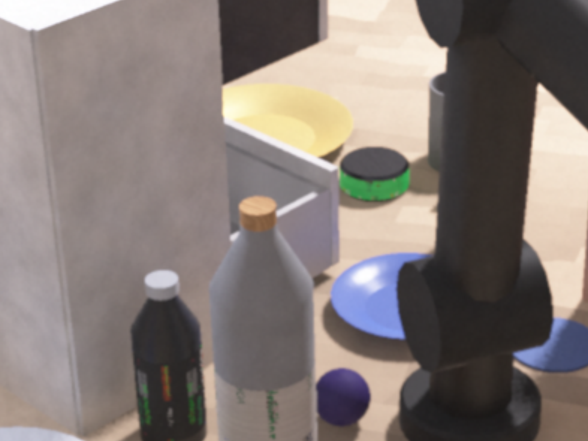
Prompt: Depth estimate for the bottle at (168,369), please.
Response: about 1.52 metres

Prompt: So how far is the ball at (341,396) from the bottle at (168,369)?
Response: about 0.17 metres

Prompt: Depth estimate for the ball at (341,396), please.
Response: about 1.57 metres

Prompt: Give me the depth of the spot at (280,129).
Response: about 2.13 metres

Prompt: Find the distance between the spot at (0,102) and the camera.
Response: about 1.46 metres

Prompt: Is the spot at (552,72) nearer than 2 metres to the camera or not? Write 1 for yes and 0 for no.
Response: 1

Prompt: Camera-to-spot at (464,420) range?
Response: about 1.54 metres

